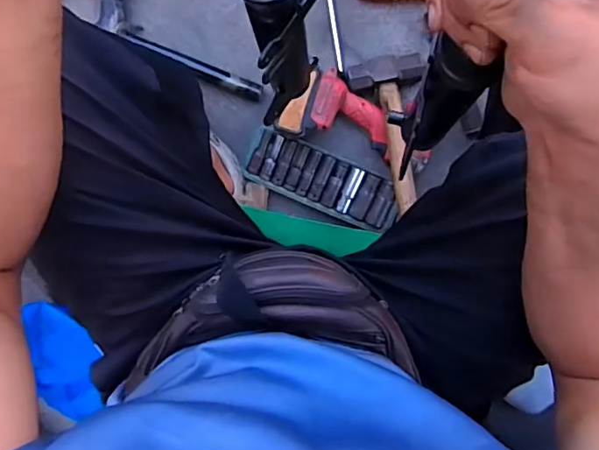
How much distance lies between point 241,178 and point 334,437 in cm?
58.3

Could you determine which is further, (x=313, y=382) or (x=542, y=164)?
(x=313, y=382)

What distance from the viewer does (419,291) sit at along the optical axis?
1.592ft

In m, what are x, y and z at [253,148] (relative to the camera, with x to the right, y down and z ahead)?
(-0.078, -0.130, 0.902)

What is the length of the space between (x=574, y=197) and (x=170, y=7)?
31.45 inches

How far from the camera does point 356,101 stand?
2.756 feet

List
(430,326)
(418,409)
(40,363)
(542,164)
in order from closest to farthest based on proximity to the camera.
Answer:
(542,164), (418,409), (430,326), (40,363)

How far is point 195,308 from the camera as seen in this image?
46.9 cm

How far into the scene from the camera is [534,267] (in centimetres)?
35.3

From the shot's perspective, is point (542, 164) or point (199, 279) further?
point (199, 279)

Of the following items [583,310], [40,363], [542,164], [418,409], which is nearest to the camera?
[542,164]

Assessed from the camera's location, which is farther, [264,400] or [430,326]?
[430,326]

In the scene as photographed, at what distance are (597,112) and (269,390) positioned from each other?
0.288m

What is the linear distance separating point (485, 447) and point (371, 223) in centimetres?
60.0

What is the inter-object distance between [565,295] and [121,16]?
0.788 metres

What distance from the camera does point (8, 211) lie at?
32.3 centimetres

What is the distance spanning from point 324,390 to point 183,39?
711 millimetres

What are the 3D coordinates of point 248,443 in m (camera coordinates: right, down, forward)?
(-0.027, 0.117, 0.290)

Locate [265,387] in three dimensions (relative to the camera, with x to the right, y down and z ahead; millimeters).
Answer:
(-25, 122, 403)

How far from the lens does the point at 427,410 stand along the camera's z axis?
0.369m

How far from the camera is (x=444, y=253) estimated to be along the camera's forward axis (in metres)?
0.466

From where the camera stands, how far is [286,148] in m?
0.895

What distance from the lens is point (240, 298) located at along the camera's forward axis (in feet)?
1.475
